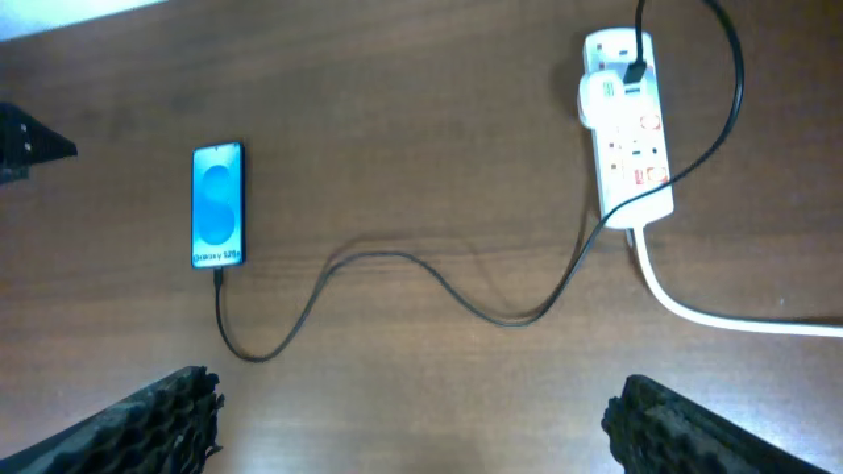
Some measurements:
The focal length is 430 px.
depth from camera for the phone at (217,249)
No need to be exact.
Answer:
0.53 metres
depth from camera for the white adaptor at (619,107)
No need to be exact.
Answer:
0.41 metres
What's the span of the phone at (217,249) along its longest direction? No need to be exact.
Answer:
0.16 metres
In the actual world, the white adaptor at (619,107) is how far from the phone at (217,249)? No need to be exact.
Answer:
0.48 metres
